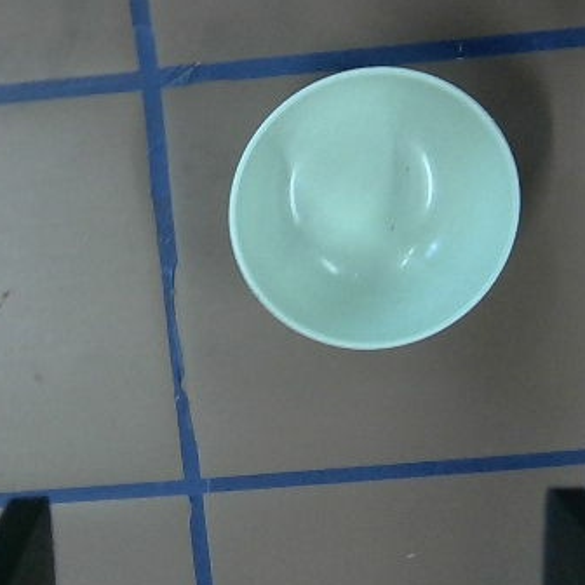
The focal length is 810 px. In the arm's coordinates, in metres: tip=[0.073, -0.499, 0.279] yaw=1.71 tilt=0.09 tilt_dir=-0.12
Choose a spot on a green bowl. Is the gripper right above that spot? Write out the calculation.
Green bowl: pixel (375, 192)
Where the gripper would land: (269, 231)
Offset right in the image ≈ 0.056 m
Offset up in the image ≈ 0.014 m
Image right, in the arm's axes = (cos(yaw), sin(yaw)) = (cos(1.71), sin(1.71)) = (-0.139, 0.990)
Image up, in the arm's axes = (-sin(yaw), cos(yaw)) = (-0.990, -0.139)
Move = offset right · image right + offset up · image up = 0.056 · (-0.139, 0.990) + 0.014 · (-0.990, -0.139) = (-0.022, 0.053) m
Goal = tip + move = (0.073, -0.499) + (-0.022, 0.053) = (0.051, -0.446) m
Distance to move = √((-0.022)² + 0.053²) = 0.057 m
Lined up (within 0.02 m)? 0.057 ≥ 0.02, so no
